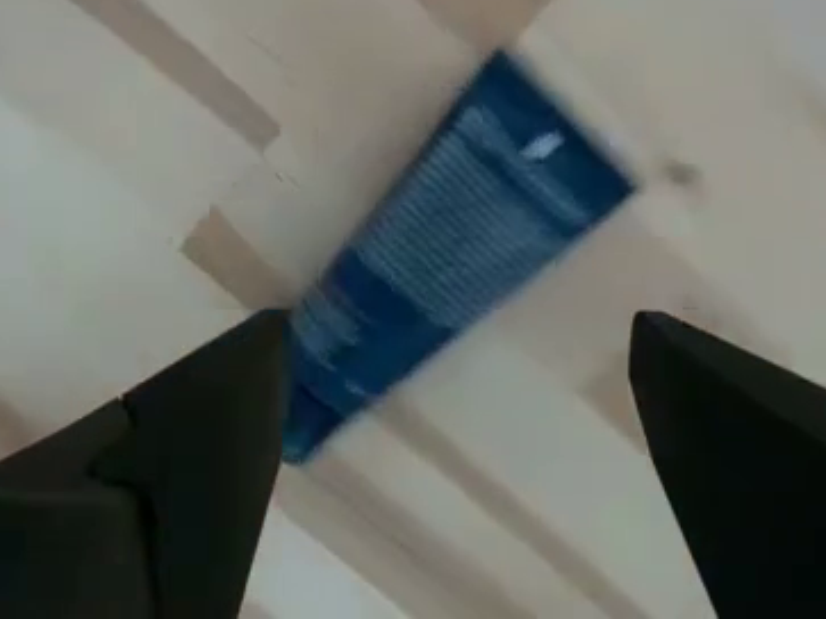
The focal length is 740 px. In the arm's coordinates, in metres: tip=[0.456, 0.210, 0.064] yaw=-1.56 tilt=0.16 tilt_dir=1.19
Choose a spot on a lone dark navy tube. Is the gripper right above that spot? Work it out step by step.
Lone dark navy tube: pixel (438, 256)
Going straight down, the gripper lands at: (478, 226)
Gap right in the image ≈ -0.009 m
Gap up in the image ≈ -0.007 m
Image right, in the arm's axes = (cos(yaw), sin(yaw)) = (cos(-1.56), sin(-1.56)) = (0.011, -1.000)
Image up, in the arm's axes = (-sin(yaw), cos(yaw)) = (1.000, 0.011)
Move = gap right × image right + gap up × image up = -0.009 × (0.011, -1.000) + (-0.007) × (1.000, 0.011) = (-0.007, 0.009) m
Target = tip + move = (0.456, 0.210) + (-0.007, 0.009) = (0.449, 0.219) m
Distance to move = √((-0.007)² + 0.009²) = 0.011 m
Lined up (within 0.02 m)? 0.011 < 0.02, so yes
